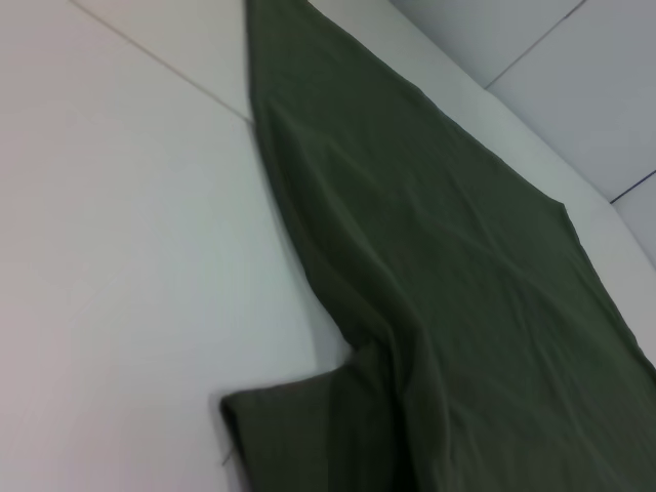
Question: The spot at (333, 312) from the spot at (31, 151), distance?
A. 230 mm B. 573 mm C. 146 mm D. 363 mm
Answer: C

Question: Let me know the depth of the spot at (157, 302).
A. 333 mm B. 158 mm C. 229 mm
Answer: C

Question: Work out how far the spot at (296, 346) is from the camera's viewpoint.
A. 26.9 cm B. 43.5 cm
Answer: A

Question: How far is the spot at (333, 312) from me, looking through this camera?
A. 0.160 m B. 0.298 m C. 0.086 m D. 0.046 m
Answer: B

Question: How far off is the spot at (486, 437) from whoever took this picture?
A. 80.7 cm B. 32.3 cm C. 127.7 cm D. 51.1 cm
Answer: B

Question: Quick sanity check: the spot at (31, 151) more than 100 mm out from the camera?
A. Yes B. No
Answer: A

